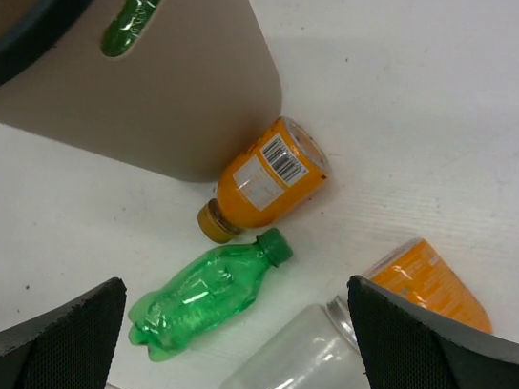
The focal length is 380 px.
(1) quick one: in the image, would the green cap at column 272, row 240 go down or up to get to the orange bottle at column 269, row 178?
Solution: up
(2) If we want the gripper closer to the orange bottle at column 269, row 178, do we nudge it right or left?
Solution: right
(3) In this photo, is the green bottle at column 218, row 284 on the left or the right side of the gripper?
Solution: left
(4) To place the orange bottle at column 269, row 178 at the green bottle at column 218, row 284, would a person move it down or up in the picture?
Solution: down
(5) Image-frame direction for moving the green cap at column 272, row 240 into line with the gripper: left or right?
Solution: left
